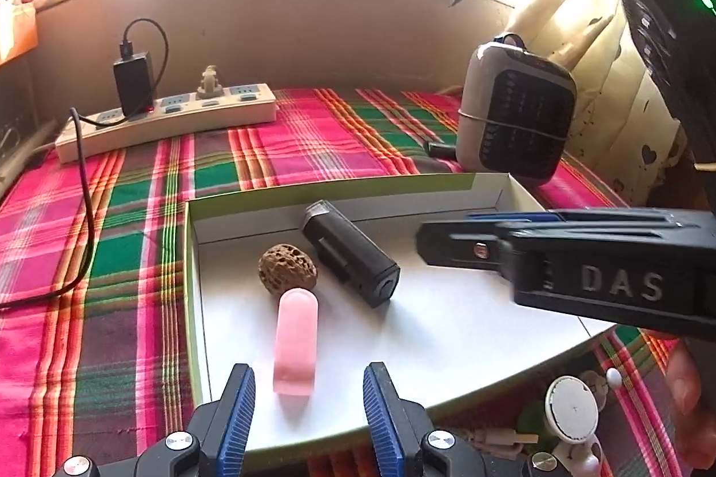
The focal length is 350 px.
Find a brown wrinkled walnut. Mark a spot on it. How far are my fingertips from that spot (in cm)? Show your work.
Where the fingertips would meet: pixel (306, 374), depth ≈ 13.1 cm
Brown wrinkled walnut: pixel (283, 267), depth ≈ 17.1 cm
Forward = object depth - fingertip depth = 17.1 - 13.1 = 4.0 cm
Right of the fingertips ≈ -1.1 cm
Down from the fingertips ≈ -4.2 cm
Distance = sqrt(forward^2 + right^2 + down^2) = sqrt(4.0^2 + (-1.1)^2 + (-4.2)^2) = 5.9 cm
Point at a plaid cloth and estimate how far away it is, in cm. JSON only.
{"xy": [29, 388], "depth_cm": 14.3}
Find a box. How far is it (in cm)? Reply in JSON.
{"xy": [452, 337], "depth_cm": 17.9}
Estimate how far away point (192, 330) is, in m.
0.14
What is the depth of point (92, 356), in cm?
16.2
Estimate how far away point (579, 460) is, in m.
0.11
